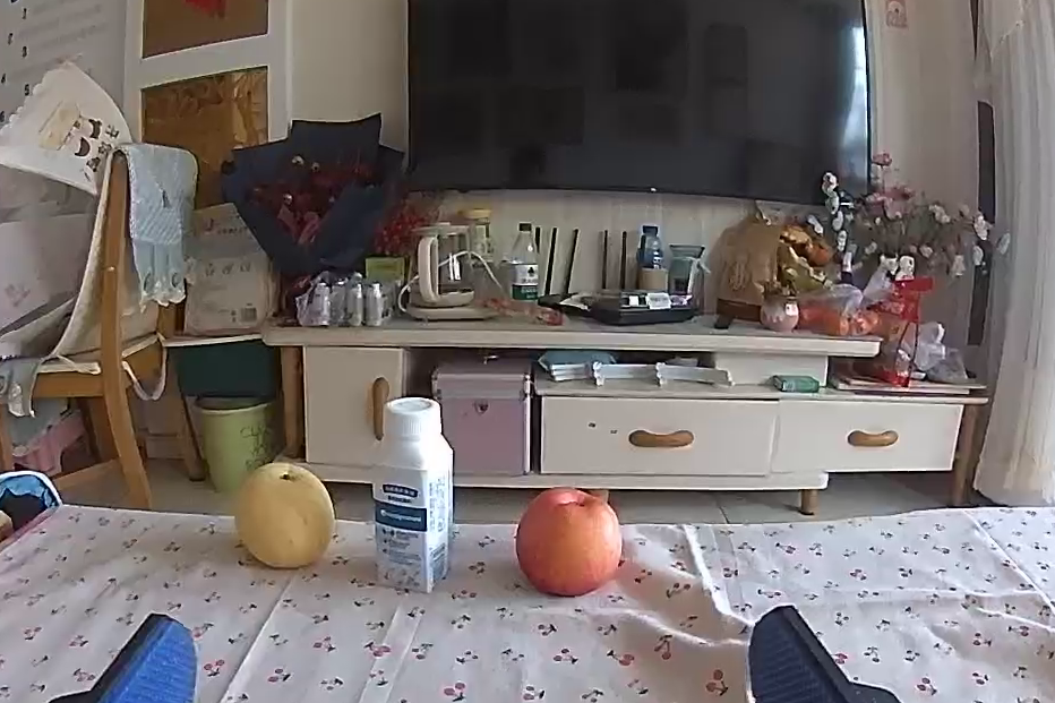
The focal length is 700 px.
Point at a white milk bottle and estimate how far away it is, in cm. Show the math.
Location: (413, 480)
Endpoints: (412, 397), (412, 589)
Size in the image = 589 - 397 = 192 px
Actual size ~ 14.0 cm
Depth = focal length * actual size / size in the image = 700 * 14.0 / 192 = 51.0 cm
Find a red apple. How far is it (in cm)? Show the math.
Location: (571, 542)
Endpoints: (568, 488), (568, 596)
Size in the image = 596 - 488 = 108 px
Actual size ~ 7.7 cm
Depth = focal length * actual size / size in the image = 700 * 7.7 / 108 = 49.9 cm
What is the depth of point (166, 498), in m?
1.72
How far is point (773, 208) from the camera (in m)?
1.66
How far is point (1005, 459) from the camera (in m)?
1.41
